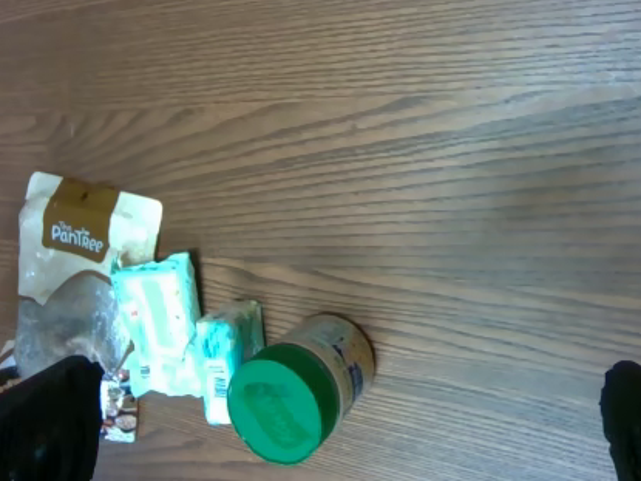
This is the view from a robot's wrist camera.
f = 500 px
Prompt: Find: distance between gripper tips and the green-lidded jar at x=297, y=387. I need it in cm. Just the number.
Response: 20.7

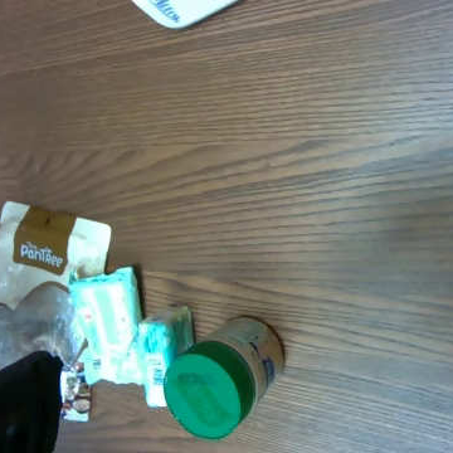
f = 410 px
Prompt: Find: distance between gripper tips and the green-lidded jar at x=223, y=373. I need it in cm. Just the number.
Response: 20.4

